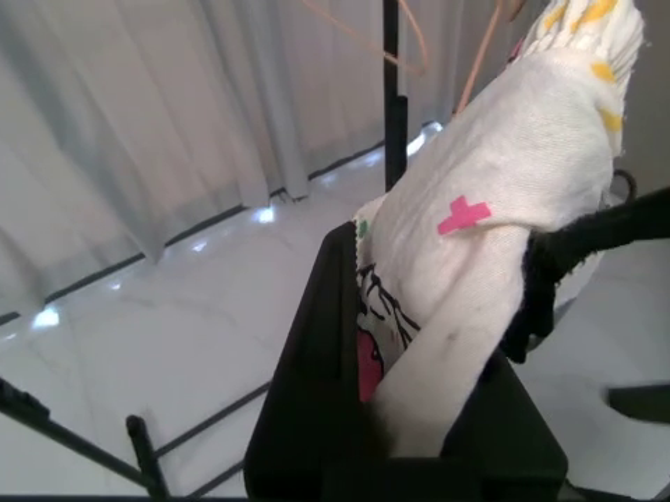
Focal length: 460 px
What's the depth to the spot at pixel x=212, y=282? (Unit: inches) Around 57.0 inches.
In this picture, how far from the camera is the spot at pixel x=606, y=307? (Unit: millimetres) That's 1251 millimetres.
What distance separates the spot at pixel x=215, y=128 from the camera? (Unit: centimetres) I'd estimate 142.3 centimetres.
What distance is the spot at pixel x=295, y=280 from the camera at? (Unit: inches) Maybe 56.0 inches.
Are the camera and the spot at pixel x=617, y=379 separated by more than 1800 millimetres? no
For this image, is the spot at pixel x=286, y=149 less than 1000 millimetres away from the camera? no
